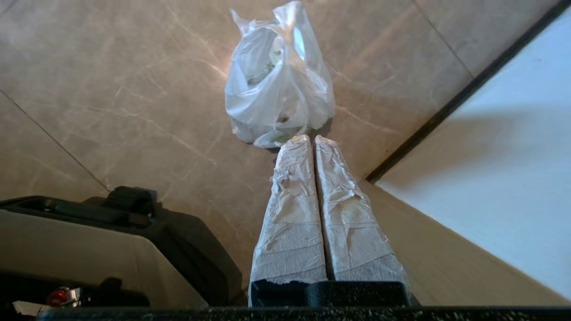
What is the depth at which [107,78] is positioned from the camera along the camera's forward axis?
0.647 m

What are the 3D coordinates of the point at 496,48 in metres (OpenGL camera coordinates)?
(0.510, 0.273, -0.689)

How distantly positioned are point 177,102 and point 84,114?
0.696ft

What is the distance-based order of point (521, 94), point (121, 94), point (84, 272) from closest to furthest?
point (84, 272), point (521, 94), point (121, 94)

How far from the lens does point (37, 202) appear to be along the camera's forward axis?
0.469 m

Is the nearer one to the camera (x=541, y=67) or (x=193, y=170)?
(x=541, y=67)

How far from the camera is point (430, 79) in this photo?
0.689 metres

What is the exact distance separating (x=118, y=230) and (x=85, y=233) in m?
0.048

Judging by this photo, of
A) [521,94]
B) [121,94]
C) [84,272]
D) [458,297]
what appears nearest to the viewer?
[458,297]

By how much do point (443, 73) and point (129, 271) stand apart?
2.521ft

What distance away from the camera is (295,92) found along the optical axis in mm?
347

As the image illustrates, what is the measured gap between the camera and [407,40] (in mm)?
674

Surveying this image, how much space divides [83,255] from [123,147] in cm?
30.1

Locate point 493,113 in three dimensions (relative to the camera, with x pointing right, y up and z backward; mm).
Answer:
(372, 87, -510)

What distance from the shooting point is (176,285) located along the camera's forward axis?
449 mm

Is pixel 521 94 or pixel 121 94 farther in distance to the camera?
pixel 121 94

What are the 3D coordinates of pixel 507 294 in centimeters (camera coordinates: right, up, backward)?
(18.6, -11.1, -23.8)

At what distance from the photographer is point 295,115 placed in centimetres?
38.1

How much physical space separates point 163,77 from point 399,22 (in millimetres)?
560

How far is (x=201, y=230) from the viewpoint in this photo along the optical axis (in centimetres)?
69.8

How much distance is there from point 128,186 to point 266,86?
0.504m

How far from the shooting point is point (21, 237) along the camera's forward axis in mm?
427

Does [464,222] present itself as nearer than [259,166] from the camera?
Yes
